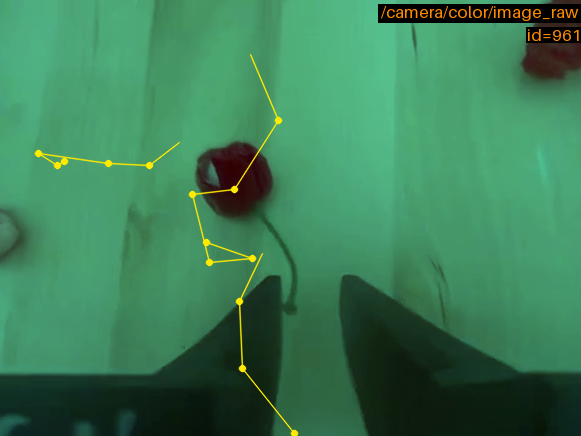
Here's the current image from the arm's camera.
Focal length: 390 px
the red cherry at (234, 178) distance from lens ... 4.7in.
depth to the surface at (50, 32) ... 6.5in.
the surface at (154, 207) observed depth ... 5.5in.
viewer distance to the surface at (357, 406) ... 4.5in.
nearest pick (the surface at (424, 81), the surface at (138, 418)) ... The surface at (138, 418).
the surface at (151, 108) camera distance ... 5.8in.
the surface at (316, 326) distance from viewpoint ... 4.8in.
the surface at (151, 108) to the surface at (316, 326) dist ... 3.9in.
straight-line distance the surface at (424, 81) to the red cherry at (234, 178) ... 2.7in.
